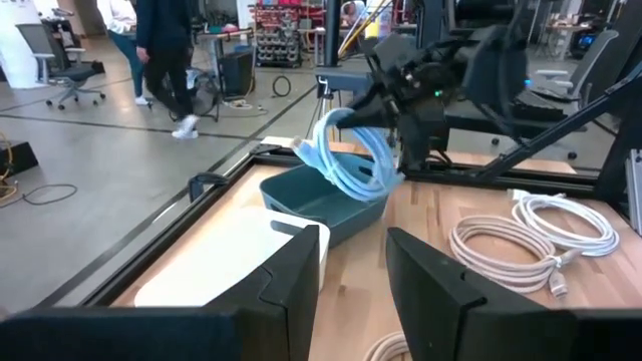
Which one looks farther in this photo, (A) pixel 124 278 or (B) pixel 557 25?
(B) pixel 557 25

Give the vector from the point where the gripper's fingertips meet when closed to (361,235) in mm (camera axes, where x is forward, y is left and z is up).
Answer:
(418, -51, -65)

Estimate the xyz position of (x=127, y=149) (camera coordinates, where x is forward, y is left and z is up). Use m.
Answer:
(3.029, 1.840, 0.315)

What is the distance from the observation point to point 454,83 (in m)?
0.385

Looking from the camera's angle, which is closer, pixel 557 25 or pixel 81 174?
pixel 81 174

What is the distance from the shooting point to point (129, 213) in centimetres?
214.0

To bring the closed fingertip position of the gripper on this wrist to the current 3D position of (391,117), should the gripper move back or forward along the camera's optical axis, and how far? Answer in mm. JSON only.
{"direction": "forward", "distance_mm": 299}

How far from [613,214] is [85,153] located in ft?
11.843

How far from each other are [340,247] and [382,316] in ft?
0.448

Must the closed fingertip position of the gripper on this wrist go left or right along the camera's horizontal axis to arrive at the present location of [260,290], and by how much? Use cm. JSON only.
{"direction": "left", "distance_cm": 2.3}

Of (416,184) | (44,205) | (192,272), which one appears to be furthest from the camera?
(44,205)

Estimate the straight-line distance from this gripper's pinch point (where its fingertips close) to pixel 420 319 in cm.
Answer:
3.7

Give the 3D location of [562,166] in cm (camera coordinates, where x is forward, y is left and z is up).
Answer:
(72.3, -53.5, 3.7)

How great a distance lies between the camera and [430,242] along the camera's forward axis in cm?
51.0

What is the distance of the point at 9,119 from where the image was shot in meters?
3.709

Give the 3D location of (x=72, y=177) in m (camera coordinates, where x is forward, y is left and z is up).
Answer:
(2.545, 1.989, 0.043)

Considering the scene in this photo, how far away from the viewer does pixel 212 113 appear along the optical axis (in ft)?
12.690

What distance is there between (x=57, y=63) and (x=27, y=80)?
459 millimetres

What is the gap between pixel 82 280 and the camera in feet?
5.305

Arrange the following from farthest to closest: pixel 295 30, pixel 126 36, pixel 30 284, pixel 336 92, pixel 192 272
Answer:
pixel 295 30 → pixel 126 36 → pixel 30 284 → pixel 336 92 → pixel 192 272

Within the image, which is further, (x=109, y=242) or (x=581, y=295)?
(x=109, y=242)

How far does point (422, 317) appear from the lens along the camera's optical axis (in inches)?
2.99

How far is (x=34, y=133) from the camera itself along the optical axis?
334.3 cm

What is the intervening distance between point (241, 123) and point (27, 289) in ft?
8.113

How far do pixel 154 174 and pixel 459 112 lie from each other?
2.455 meters

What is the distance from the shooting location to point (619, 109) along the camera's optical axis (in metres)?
0.554

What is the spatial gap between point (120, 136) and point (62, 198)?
1214 mm
